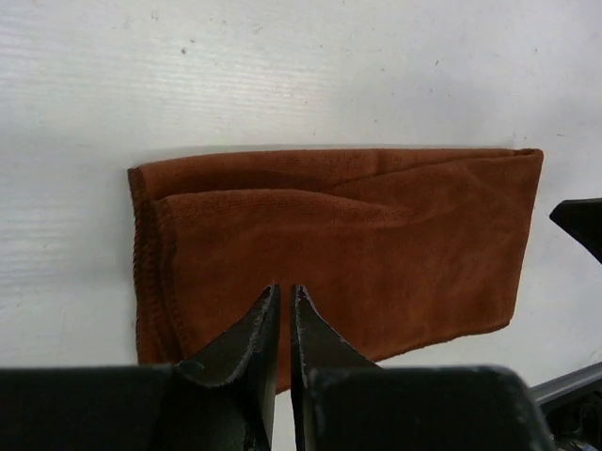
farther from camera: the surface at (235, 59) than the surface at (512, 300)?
no
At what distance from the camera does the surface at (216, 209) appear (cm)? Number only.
18.0
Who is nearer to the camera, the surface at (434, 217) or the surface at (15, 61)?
surface at (15, 61)
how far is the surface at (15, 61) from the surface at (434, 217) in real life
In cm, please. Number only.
24.5
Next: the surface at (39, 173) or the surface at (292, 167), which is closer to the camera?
surface at (39, 173)
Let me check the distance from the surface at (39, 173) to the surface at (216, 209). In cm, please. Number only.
8.0
